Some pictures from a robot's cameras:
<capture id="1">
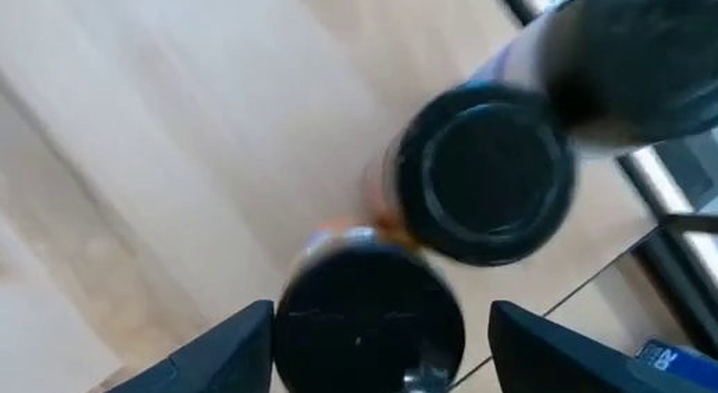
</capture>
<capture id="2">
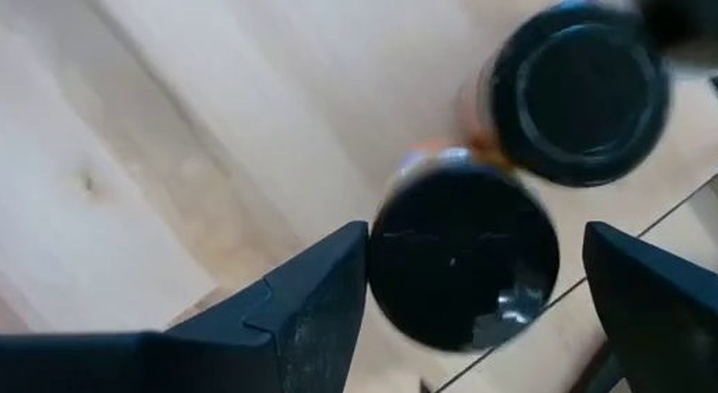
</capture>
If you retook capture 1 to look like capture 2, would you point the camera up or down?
down
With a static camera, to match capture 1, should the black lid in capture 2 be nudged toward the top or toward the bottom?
toward the bottom
